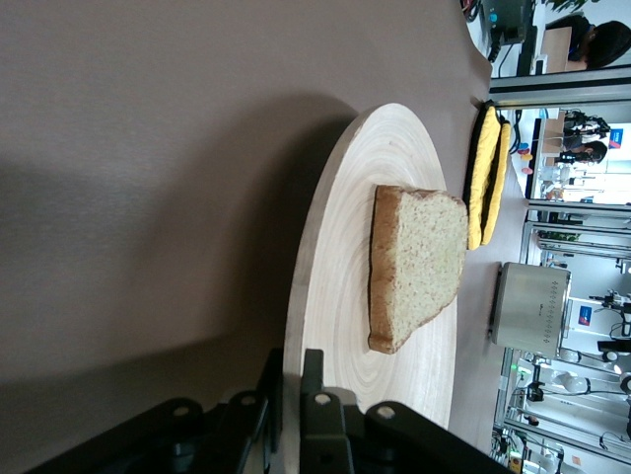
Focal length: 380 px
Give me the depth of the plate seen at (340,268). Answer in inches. 9 inches
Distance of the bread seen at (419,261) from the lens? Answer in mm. 287 millimetres
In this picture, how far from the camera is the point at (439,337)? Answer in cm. 37 centimetres
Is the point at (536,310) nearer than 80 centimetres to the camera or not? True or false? false
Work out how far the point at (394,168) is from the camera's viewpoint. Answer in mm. 272 millimetres
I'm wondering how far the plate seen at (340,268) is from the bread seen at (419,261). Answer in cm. 8 centimetres
